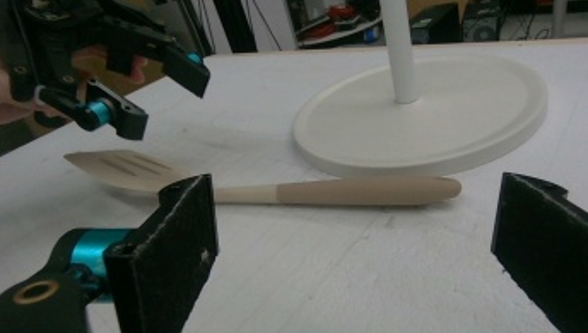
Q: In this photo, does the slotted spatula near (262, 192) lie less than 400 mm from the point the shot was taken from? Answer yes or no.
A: Yes
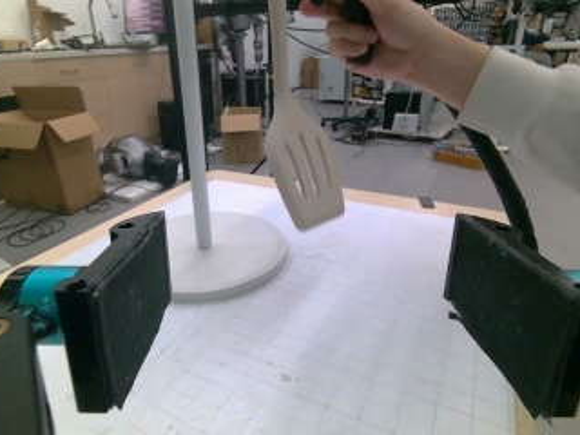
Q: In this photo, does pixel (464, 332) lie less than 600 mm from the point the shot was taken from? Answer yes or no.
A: Yes
